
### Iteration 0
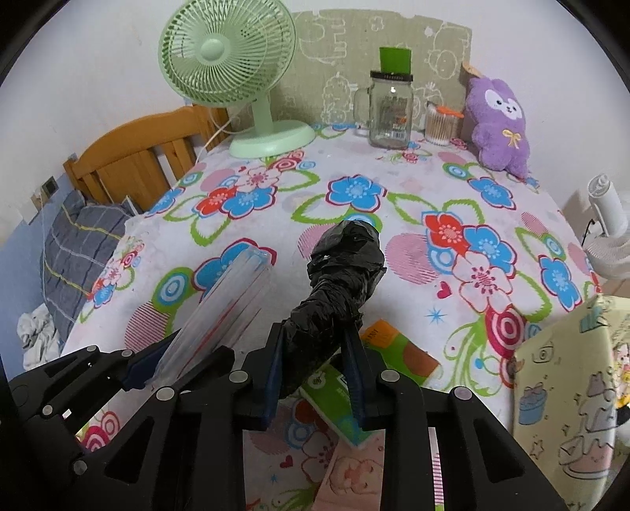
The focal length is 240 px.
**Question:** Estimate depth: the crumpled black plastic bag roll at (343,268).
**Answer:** 12.1 cm

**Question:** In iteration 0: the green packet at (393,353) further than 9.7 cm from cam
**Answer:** yes

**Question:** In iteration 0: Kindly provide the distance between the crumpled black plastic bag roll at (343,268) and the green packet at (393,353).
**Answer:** 6.4 cm


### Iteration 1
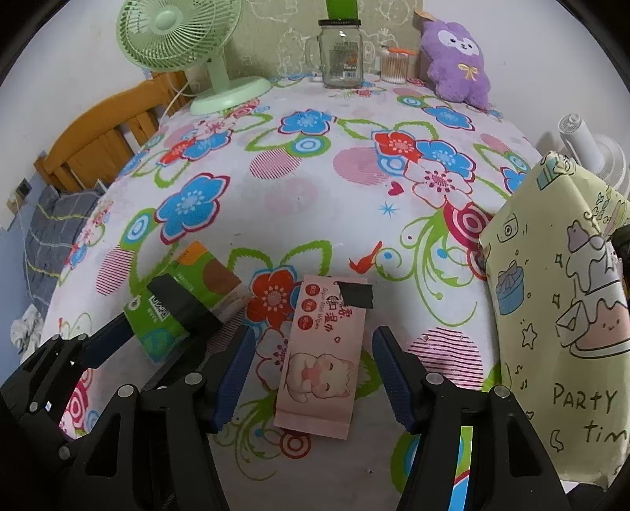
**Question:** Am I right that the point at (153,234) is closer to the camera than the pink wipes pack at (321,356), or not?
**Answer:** no


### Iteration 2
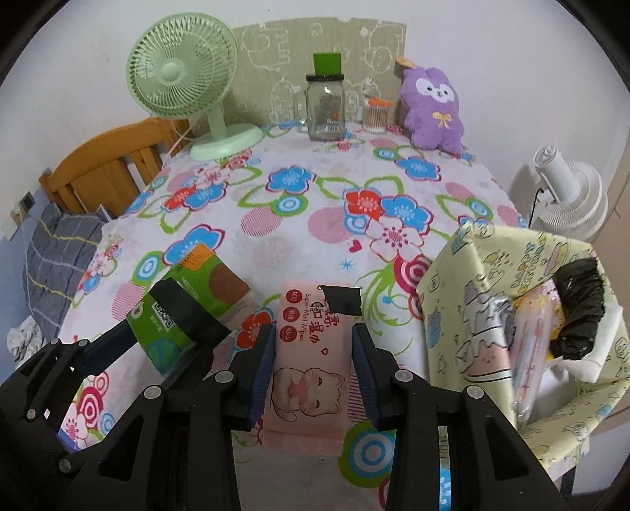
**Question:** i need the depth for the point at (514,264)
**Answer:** 14.6 cm

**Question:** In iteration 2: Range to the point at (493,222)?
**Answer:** 27.6 cm

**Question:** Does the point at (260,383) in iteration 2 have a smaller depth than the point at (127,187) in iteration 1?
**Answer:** yes

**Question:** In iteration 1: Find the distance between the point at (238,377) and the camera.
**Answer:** 8.7 cm

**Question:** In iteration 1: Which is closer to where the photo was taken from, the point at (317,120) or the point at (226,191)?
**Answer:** the point at (226,191)

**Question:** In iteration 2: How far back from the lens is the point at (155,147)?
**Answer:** 54.8 cm

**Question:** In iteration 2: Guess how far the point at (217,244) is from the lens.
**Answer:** 27.3 cm

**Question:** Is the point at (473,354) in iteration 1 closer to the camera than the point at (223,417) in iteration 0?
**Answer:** no

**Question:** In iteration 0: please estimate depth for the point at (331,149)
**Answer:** 38.0 cm

